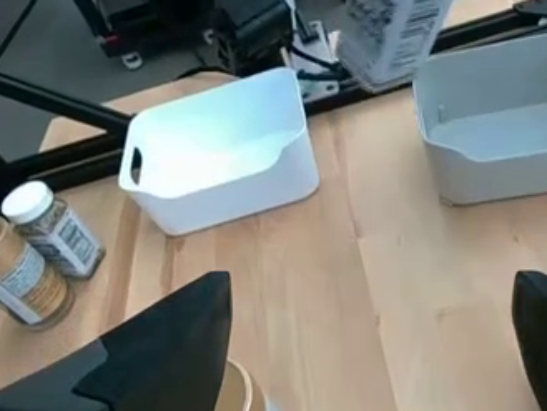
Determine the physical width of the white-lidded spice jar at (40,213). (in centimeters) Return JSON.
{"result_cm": 4.6}
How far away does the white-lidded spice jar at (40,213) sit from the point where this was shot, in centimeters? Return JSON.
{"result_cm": 50.4}
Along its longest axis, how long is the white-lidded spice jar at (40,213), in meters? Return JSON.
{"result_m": 0.111}
